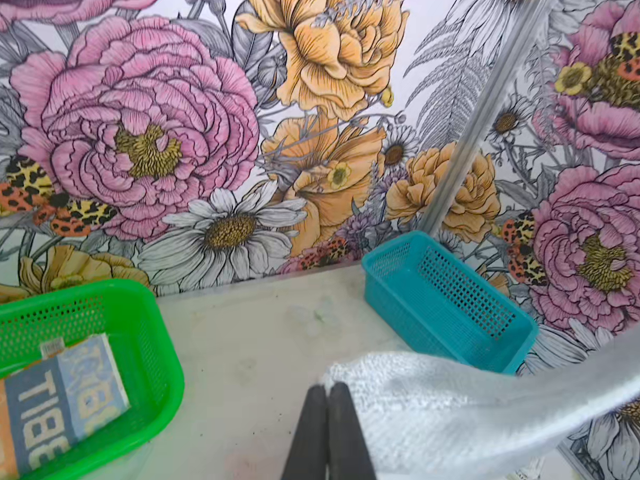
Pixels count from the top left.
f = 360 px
please estimate depth for the green basket at column 142, row 317
[cm] Number only.
61.5
Quick one: the spot at column 258, row 32 or the spot at column 472, row 194, which is farther out from the camera?
spot at column 472, row 194
Which has more distance from the camera: the spot at column 79, row 187 or the spot at column 435, row 432?
spot at column 79, row 187
Is the spot at column 128, row 151 more than 100 centimetres from where the picture was taken?
no
Could you estimate how far the spot at column 23, row 385 is from the camera, in cm? Number only.
53.3
What's the range from the camera to the spot at column 621, row 217, in cm? Number only.
63.8
Please determine how far apart the green basket at column 142, row 317 and the spot at column 435, row 432 are. [cm] Number only.
60.5
Checking: how far is the spot at column 23, row 385 from the spot at column 128, row 151, in cm? Number only.
34.0
